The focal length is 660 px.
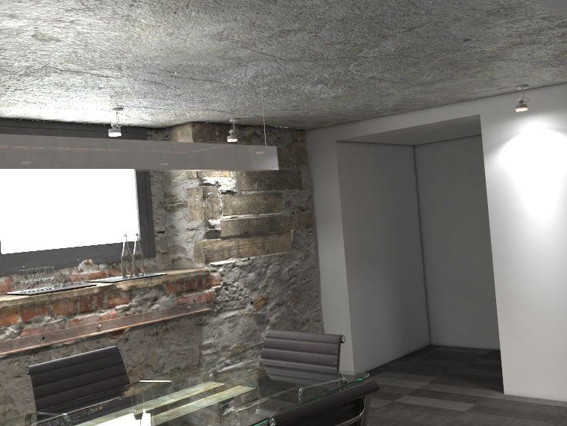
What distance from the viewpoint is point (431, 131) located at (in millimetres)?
5686

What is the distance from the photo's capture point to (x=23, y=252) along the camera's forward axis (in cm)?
412

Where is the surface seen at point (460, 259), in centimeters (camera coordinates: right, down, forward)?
(172, 45, 646)

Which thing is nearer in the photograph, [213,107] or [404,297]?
[213,107]

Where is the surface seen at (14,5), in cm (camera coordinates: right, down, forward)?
(-86, -67, 210)

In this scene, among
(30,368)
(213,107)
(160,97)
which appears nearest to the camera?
(30,368)

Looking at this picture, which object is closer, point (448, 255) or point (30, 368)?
point (30, 368)

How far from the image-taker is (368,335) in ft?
19.2

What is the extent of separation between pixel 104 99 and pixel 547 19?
7.66 ft

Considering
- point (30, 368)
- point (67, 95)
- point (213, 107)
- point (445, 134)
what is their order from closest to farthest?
point (30, 368), point (67, 95), point (213, 107), point (445, 134)

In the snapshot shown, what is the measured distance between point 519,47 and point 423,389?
2.85m

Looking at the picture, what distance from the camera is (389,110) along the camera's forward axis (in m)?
5.11

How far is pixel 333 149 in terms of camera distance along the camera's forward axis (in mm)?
5691

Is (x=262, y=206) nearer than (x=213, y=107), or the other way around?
(x=213, y=107)

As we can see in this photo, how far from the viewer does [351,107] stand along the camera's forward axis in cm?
477

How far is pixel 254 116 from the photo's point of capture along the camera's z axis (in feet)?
15.8

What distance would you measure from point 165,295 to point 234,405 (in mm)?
2067

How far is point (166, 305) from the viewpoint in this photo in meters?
4.48

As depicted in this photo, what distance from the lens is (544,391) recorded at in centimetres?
466

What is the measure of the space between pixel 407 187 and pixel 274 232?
1.79 meters

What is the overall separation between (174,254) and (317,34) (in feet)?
8.78

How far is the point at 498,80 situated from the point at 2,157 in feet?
10.3

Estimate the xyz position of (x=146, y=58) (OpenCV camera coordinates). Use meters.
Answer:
(-0.61, -0.68, 2.91)
